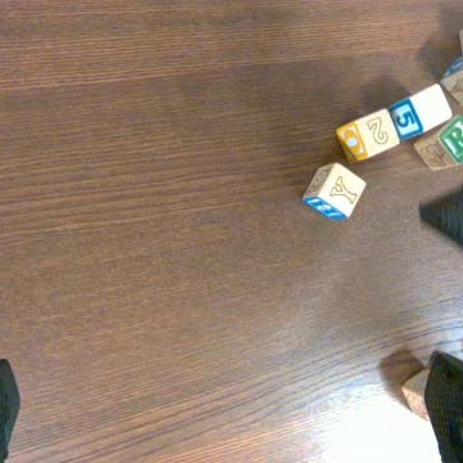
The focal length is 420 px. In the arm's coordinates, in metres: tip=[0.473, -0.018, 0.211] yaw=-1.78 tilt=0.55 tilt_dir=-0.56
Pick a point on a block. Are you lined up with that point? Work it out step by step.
Block: pixel (336, 187)
Spot straight below the gripper: (161, 293)
Error right in the picture ≈ 0.125 m
Error up in the picture ≈ 0.080 m
Picture right, in the arm's axes = (cos(yaw), sin(yaw)) = (cos(-1.78), sin(-1.78)) = (-0.208, -0.978)
Picture up, in the arm's axes = (-sin(yaw), cos(yaw)) = (0.978, -0.208)
Move = error right × picture right + error up × picture up = 0.125 × (-0.208, -0.978) + 0.080 × (0.978, -0.208) = (0.052, -0.139) m
New position = tip + move = (0.473, -0.018) + (0.052, -0.139) = (0.525, -0.157) m
Distance to move = √(0.052² + (-0.139)²) = 0.148 m
Lined up (within 0.02 m)? 0.148 ≥ 0.02, so no
